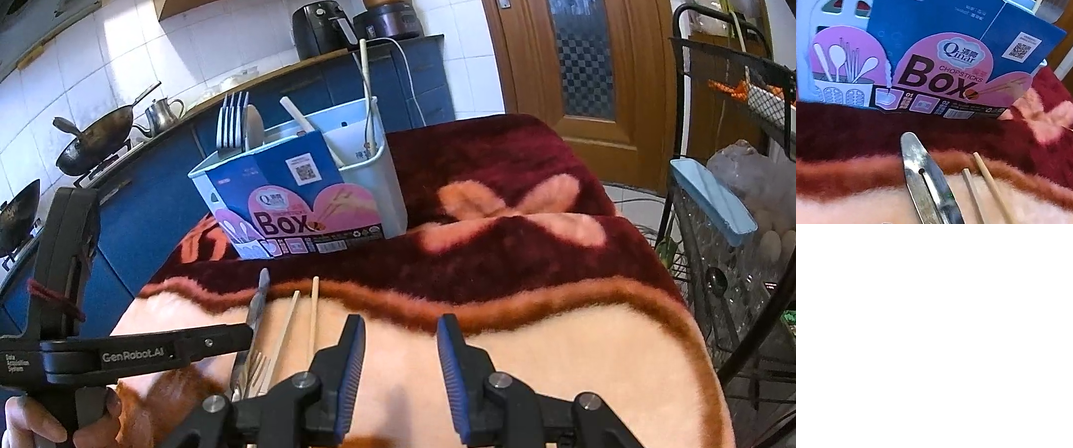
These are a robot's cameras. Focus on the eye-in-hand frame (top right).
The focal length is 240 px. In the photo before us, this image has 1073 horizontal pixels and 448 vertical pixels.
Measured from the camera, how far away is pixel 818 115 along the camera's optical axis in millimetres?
154

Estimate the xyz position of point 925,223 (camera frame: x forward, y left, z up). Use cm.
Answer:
(12.1, 0.5, -6.1)

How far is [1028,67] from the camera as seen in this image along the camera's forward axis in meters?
0.166

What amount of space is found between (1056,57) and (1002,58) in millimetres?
1451

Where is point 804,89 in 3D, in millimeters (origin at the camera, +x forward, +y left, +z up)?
(160, 96, 21)

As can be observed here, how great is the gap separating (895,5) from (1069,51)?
151.2cm

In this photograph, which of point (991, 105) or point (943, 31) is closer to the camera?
point (943, 31)

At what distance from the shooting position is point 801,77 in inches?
6.02

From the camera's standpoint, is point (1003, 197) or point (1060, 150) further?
point (1060, 150)

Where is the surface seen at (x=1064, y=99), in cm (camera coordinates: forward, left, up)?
(33.3, -20.2, 3.1)

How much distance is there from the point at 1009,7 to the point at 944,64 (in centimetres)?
5.5

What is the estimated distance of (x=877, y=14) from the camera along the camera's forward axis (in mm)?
119

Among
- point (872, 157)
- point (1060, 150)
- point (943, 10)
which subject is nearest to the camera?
point (943, 10)

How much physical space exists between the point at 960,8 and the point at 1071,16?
4.741 ft

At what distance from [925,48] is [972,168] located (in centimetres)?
8.8

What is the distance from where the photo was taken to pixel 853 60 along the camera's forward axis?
140 mm

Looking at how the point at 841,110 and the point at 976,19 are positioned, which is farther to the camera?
the point at 841,110

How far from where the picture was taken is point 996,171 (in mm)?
171

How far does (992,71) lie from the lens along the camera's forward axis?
0.526 feet

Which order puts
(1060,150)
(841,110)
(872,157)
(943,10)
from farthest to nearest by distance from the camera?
(1060,150)
(841,110)
(872,157)
(943,10)

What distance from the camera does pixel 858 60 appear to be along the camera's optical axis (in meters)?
0.141

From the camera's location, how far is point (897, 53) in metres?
0.141

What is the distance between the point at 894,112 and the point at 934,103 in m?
0.031
